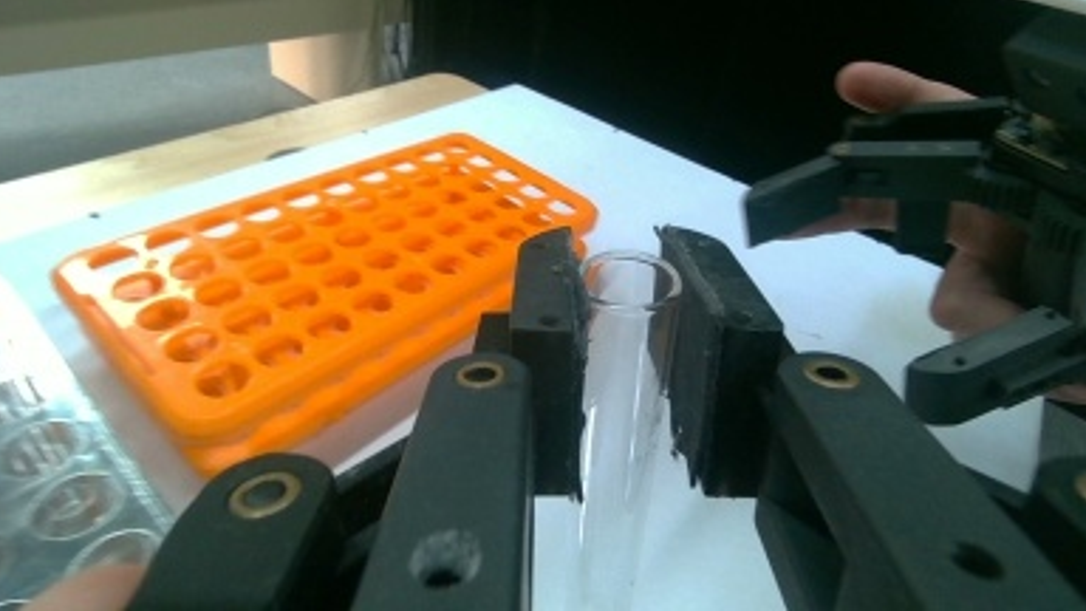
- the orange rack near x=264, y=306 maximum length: 0.24 m
